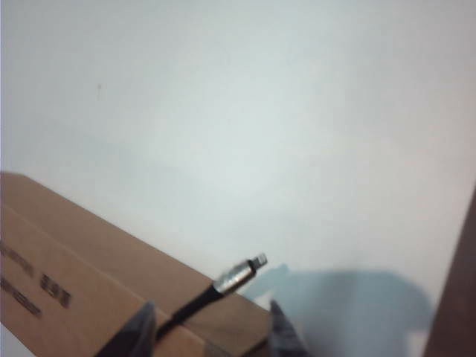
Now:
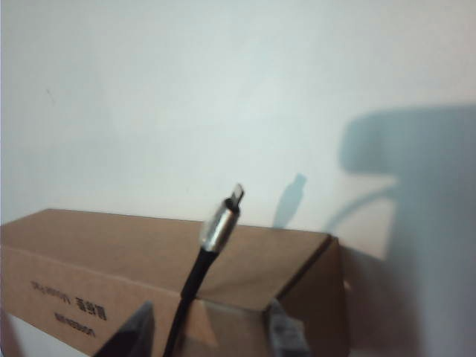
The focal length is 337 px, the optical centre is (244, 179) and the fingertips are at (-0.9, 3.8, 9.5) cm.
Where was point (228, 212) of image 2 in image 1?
[249, 270]
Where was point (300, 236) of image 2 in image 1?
[264, 314]
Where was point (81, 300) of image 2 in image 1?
[48, 278]
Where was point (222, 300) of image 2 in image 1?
[203, 336]
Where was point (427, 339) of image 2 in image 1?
out of view
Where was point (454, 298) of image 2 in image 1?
out of view
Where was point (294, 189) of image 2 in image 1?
[274, 274]
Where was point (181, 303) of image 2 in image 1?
[167, 322]
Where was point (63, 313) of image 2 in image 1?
[14, 282]
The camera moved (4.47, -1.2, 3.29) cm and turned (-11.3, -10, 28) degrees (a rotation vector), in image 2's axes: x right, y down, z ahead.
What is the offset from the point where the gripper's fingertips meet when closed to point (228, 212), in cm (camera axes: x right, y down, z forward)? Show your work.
Same point in image 1: (249, 270)
Lens distortion: small
Without the rotation = (249, 270) rotated by (11.3, 10, -28) degrees = (332, 178)
Disparity in x = 332 − 228 = 104 px
Pixels from centre = 332 − 244 = 88 px
Depth = (focal length × move right − pixels from centre × move ahead) ÷ disparity = (337 × 4.47 − 88 × 3.29) ÷ 104 = (1506.39 − 289.52) ÷ 104 = 1216.87 ÷ 104 = 11.7 cm
Right of the camera = (x − centre x) × depth ÷ focal length = (228 − 244) × 11.7 ÷ 337 = -0.6 cm
Down from the camera = (y − centre y) × depth ÷ focal length = (212 − 179) × 11.7 ÷ 337 = 1.1 cm
From the fingertips = (right, down, depth) − fingertips = (-0.6, 1.1, 11.7) − (-0.9, 3.8, 9.5) = (0.3, -2.7, 2.2) cm
Is that point where the fingertips would close? no
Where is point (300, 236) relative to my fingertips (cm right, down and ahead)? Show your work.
Same point in image 1: (264, 314)
Lens distortion: small
Without the rotation = (264, 314) rotated by (11.3, 10, -28) degrees = (365, 209)
Disparity in x = 365 − 300 = 65 px
Pixels from centre = 365 − 244 = 121 px
Depth = (focal length × move right − pixels from centre × move ahead) ÷ disparity = (337 × 4.47 − 121 × 3.29) ÷ 65 = (1506.39 − 398.09) ÷ 65 = 1108.3 ÷ 65 = 17.1 cm
Right of the camera = (x − centre x) × depth ÷ focal length = (300 − 244) × 17.1 ÷ 337 = 2.8 cm
Down from the camera = (y − centre y) × depth ÷ focal length = (236 − 179) × 17.1 ÷ 337 = 2.9 cm
From the fingertips = (right, down, depth) − fingertips = (2.8, 2.9, 17.1) − (-0.9, 3.8, 9.5) = (3.7, -0.9, 7.6) cm
Is that point where the fingertips would close? no
